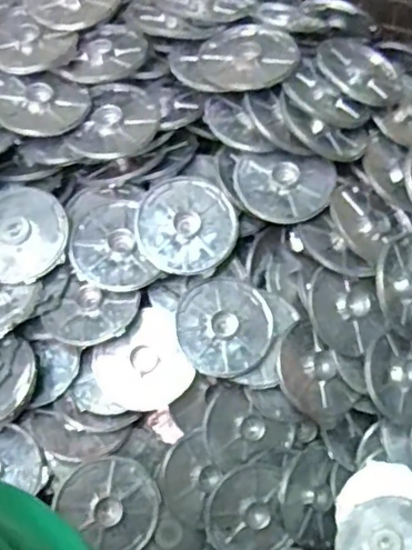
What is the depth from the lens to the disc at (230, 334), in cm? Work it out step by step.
Edges: (224, 277), (224, 379)
True size parallel to the image plane ≈ 14.3 cm
Apparent size = 379 − 277 = 102 px
Focal length ≈ 620 px
Depth = focal length × true size ÷ apparent size = 620 × 14.3 ÷ 102 = 86.9 cm
